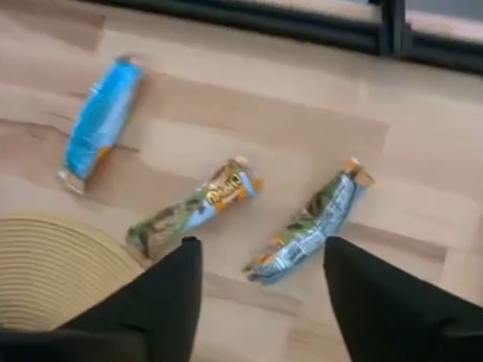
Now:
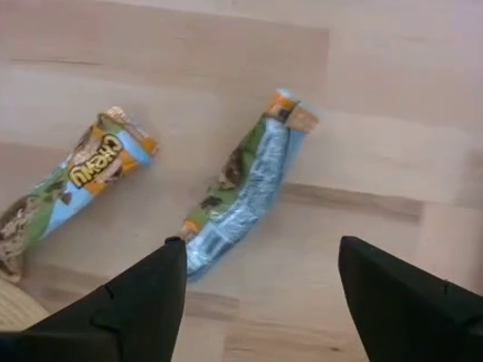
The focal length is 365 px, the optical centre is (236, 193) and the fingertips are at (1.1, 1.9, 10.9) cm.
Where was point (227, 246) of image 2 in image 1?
[304, 256]
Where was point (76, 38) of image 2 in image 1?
[219, 110]
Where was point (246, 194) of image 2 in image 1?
[321, 224]
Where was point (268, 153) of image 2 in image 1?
[340, 197]
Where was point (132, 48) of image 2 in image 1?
[254, 120]
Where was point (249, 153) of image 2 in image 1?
[327, 196]
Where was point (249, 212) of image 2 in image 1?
[322, 235]
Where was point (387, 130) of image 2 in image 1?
[423, 193]
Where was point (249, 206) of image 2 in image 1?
[322, 231]
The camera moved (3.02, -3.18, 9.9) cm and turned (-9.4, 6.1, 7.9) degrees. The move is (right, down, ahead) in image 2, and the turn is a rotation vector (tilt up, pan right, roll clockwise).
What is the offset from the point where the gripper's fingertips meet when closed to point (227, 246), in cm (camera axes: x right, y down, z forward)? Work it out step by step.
Match in image 1: (304, 256)
Lens distortion: small
Corrected for the turn = (304, 256) rotated by (9.4, -6.1, -7.9) degrees = (268, 188)
Shift in y = 188 - 246 = -58 px
Pixels from centre = 188 - 193 = -5 px
Depth = (focal length × move down - pixels from centre × move ahead) / shift = (365 × (-3.18) - (-5) × 9.9) / (-58) = (-1160.7 - (-49.5)) / (-58) = -1111.2 / (-58) = 19.2 cm
Right of the camera = (x - centre x) × depth / focal length = (227 - 236) × 19.2 / 365 = -0.5 cm
Down from the camera = (y - centre y) × depth / focal length = (246 - 193) × 19.2 / 365 = 2.8 cm
From the fingertips = (right, down, depth) - fingertips = (-0.5, 2.8, 19.2) - (1.1, 1.9, 10.9) = (-1.6, 0.9, 8.3) cm
Would closing now pinch that exact spot? no
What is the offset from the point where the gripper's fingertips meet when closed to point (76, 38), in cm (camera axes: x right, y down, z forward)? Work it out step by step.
Match in image 1: (219, 110)
Lens distortion: small
Corrected for the turn = (219, 110) rotated by (9.4, -6.1, -7.9) degrees = (161, 49)
Shift in x = 161 - 76 = 85 px
Pixels from centre = 161 - 236 = -75 px
Depth = (focal length × move right - pixels from centre × move ahead) / shift = (365 × 3.02 - (-75) × 9.9) / 85 = (1102.3 - (-742.5)) / 85 = 1844.8 / 85 = 21.7 cm
Right of the camera ≈ -9.6 cm
Down from the camera ≈ -9.3 cm
From the fingertips = (right, down, depth) - fingertips = (-9.6, -9.3, 21.7) - (1.1, 1.9, 10.9) = (-10.7, -11.2, 10.8) cm
Would closing now pinch that exact spot? no
